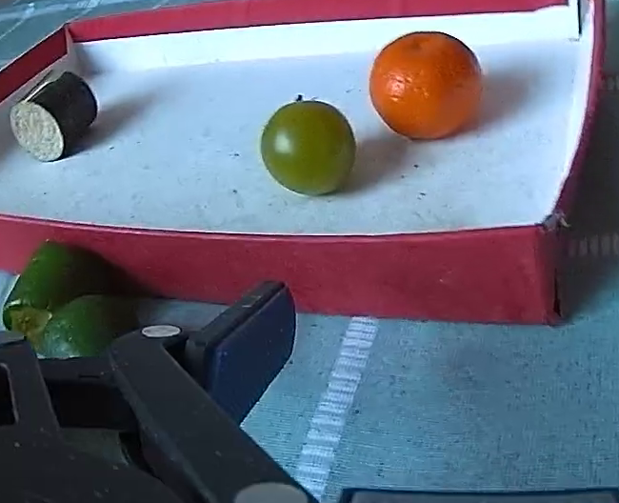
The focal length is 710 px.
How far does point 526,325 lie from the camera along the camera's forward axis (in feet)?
0.625

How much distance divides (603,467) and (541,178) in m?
0.118

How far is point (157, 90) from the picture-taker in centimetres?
38.1

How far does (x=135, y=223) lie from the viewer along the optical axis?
0.283 meters

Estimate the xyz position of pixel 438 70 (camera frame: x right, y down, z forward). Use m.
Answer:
(0.048, -0.067, 0.257)

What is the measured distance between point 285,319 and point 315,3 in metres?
0.265

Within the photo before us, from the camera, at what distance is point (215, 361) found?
0.108m

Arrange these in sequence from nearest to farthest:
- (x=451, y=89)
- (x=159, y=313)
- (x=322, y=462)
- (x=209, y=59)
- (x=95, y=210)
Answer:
(x=322, y=462) < (x=159, y=313) < (x=451, y=89) < (x=95, y=210) < (x=209, y=59)

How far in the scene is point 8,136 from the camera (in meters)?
0.383

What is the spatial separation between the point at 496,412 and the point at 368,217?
97mm

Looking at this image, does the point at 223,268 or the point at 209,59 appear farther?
the point at 209,59

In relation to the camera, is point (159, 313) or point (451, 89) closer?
point (159, 313)

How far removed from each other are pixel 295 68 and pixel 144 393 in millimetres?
295

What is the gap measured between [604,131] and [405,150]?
0.257 ft

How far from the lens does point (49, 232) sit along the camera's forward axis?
0.770 ft

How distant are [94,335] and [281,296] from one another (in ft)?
0.299

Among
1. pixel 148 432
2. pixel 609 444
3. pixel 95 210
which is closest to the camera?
pixel 148 432

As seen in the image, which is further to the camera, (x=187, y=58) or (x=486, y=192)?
(x=187, y=58)

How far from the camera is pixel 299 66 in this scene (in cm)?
35.9

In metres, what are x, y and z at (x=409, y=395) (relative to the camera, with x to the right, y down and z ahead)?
(0.025, 0.038, 0.185)

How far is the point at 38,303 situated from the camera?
216mm

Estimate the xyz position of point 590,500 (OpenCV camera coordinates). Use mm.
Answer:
(24, 23, 58)

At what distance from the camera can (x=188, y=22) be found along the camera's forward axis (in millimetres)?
392
